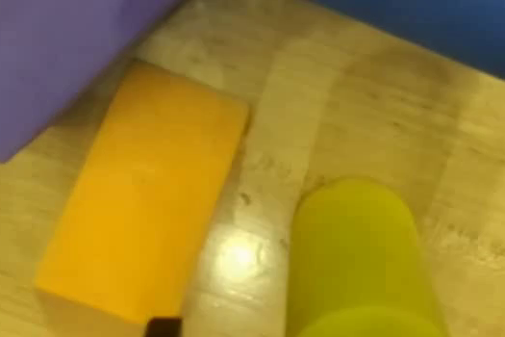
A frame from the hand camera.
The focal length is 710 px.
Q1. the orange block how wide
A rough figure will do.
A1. 4 centimetres

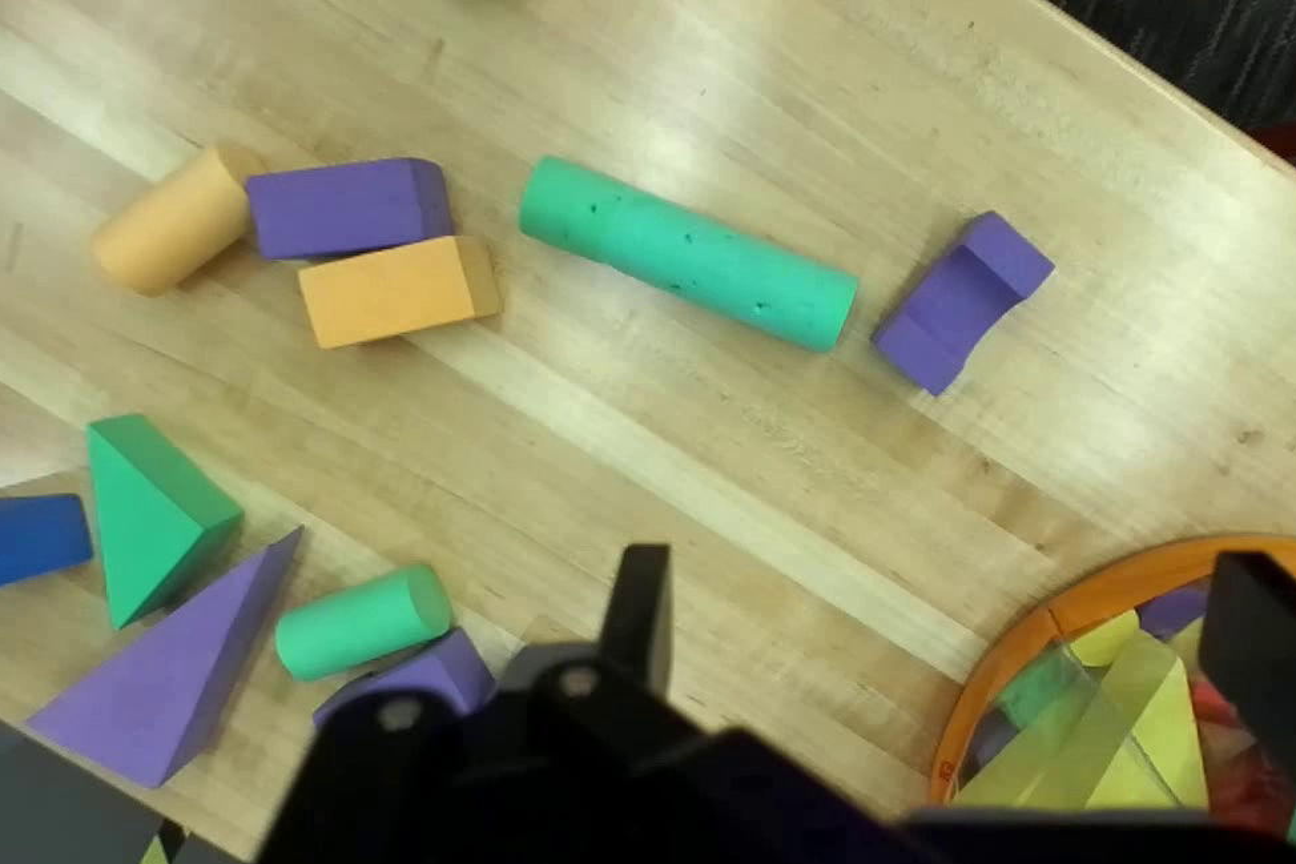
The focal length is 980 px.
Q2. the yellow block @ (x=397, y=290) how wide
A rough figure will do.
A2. 4 centimetres

